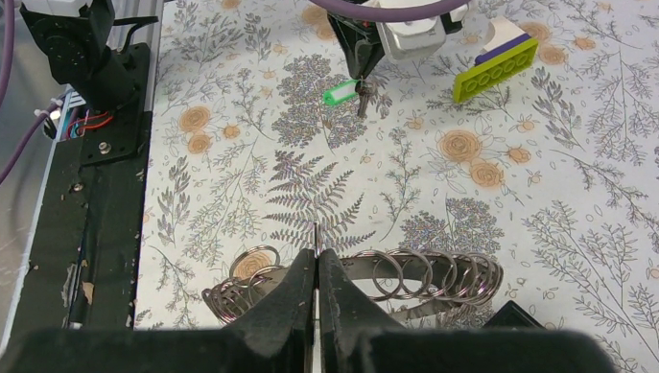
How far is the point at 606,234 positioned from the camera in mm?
351

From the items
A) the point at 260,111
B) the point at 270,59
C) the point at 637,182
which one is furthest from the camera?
the point at 270,59

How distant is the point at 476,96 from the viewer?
0.451 metres

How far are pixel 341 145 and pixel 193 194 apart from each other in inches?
6.51

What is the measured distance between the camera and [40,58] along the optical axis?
608 millimetres

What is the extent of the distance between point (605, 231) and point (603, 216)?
15 millimetres

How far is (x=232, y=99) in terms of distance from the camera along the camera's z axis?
0.503m

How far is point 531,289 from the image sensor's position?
33.6 cm

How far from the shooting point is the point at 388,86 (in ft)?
1.564

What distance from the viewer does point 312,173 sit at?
428 mm

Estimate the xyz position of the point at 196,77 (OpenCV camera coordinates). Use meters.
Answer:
(-0.172, -0.140, 0.534)

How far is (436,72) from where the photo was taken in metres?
0.478

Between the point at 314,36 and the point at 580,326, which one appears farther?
the point at 314,36

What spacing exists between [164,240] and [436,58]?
36.1cm

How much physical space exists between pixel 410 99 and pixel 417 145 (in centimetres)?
6.3

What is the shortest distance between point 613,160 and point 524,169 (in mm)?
79

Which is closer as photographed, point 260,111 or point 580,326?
point 580,326

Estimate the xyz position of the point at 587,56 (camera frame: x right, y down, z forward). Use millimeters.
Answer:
(279, -141, 459)

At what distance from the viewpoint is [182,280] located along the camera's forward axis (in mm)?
384

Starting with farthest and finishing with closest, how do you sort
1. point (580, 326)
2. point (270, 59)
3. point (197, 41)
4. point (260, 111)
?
point (197, 41) → point (270, 59) → point (260, 111) → point (580, 326)

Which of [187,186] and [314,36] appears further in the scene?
[314,36]

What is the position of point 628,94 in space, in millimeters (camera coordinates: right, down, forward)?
(299, -92, 424)

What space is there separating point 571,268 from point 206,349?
0.376 meters
